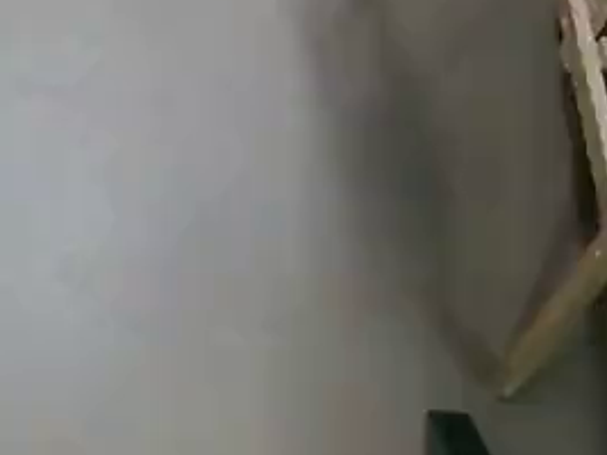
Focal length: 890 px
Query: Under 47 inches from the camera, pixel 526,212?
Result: yes
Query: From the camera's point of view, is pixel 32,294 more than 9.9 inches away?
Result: yes
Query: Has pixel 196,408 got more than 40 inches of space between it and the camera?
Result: no
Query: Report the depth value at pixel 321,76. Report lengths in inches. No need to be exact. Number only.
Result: 23
